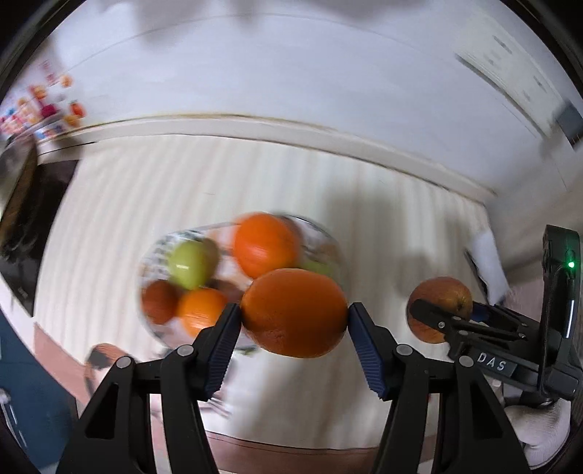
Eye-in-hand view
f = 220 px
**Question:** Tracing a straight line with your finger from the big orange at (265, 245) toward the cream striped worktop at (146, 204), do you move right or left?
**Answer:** Left.

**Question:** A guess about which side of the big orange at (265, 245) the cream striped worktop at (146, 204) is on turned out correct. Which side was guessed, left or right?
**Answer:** Left.

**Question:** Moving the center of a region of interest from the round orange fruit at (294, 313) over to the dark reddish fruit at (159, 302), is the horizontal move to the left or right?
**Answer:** Left.

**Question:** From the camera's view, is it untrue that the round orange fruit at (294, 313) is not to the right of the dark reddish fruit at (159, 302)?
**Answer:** Yes.

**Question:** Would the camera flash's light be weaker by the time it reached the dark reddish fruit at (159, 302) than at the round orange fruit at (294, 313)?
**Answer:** Yes.

